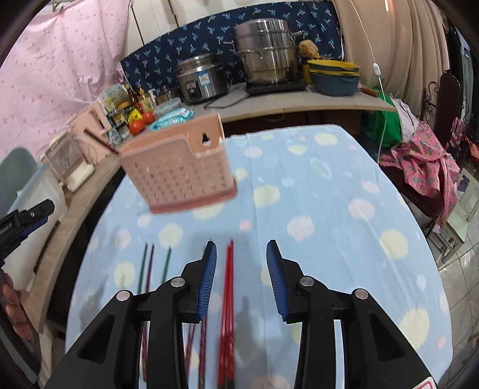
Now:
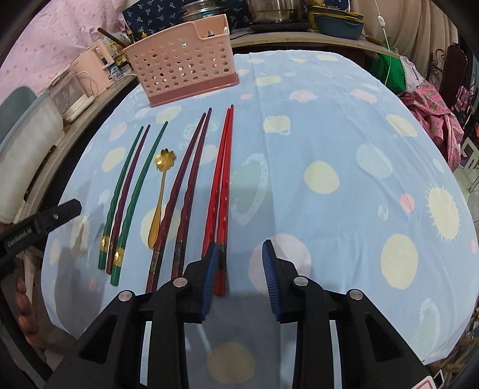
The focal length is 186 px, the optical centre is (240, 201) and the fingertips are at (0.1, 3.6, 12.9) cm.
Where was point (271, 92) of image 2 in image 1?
[269, 219]
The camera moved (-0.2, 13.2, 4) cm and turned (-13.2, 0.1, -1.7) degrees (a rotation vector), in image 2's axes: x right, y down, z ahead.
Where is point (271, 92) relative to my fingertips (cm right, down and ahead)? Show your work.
Match in image 1: (269, 219)
Lens distortion: too large to triangulate
Depth ≈ 25.0 cm
Right of the camera ≈ 4.7 cm
Down from the camera ≈ -16.9 cm
Offset = (right, down, depth) - fingertips = (4.7, -16.9, 25.0) - (0.1, 3.6, 12.9) = (4.6, -20.5, 12.1) cm
Is that point where the fingertips would close? no
